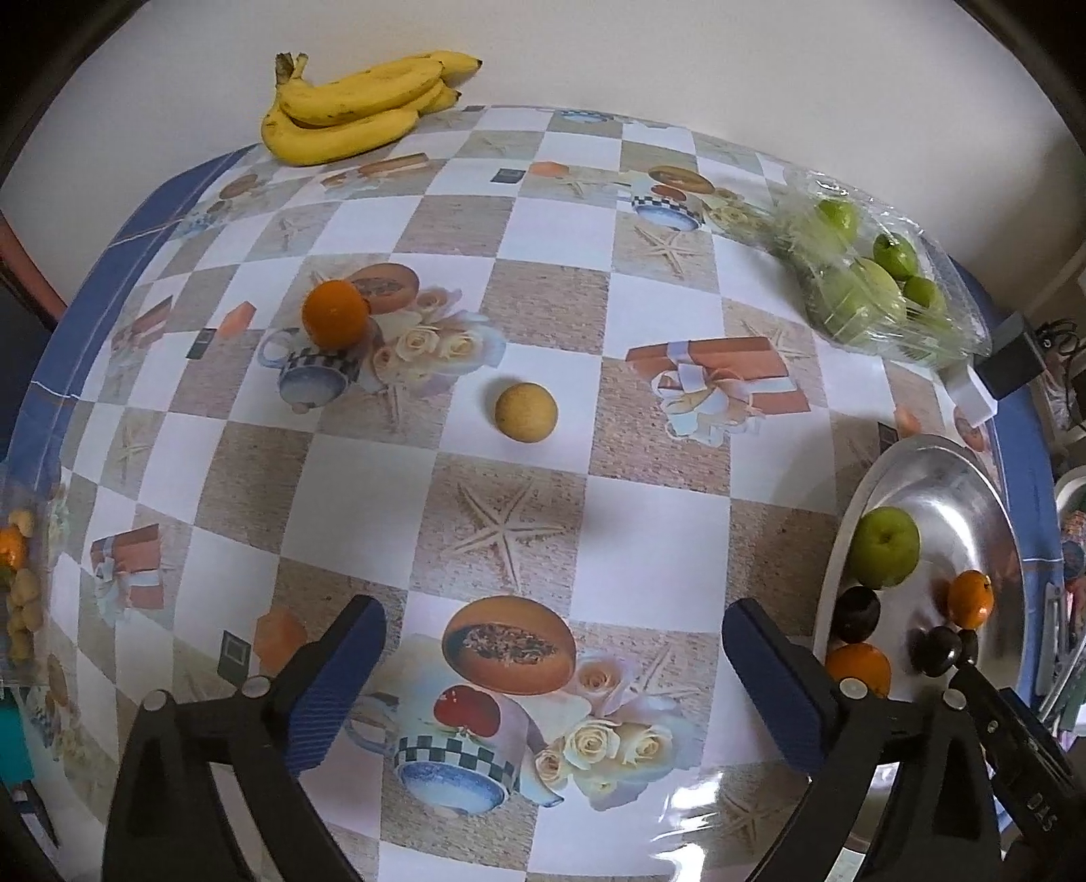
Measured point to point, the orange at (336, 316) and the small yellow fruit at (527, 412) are 10.5 centimeters apart.
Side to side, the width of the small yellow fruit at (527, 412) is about 2.8 centimeters.
